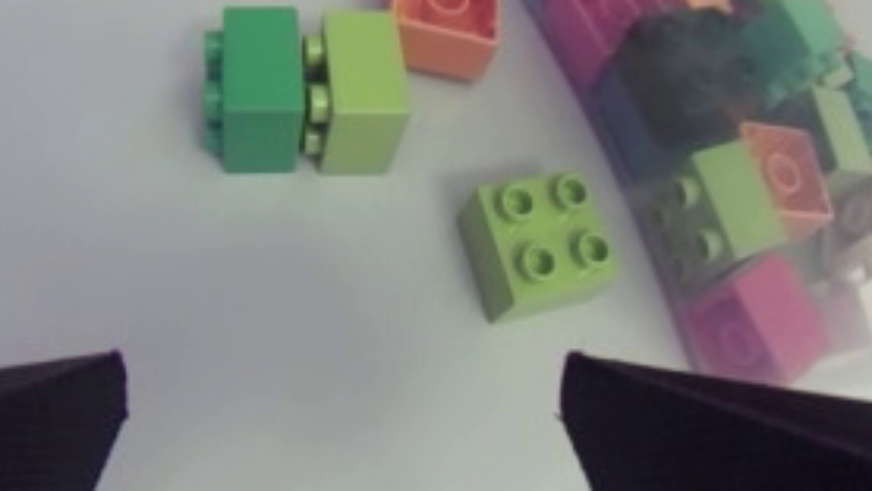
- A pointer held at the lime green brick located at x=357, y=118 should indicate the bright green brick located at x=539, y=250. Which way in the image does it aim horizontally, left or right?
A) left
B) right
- B
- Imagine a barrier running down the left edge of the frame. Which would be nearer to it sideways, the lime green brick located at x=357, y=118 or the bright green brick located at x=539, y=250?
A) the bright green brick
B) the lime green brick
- B
